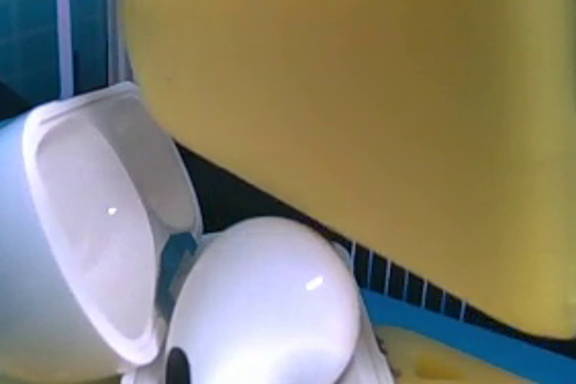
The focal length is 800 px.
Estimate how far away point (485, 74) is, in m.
0.04
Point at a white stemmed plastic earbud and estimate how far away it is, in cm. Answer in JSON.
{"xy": [266, 321], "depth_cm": 6.1}
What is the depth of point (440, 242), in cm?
5.3
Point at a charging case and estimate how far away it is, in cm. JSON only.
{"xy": [52, 223], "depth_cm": 5.3}
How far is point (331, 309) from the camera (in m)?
0.06
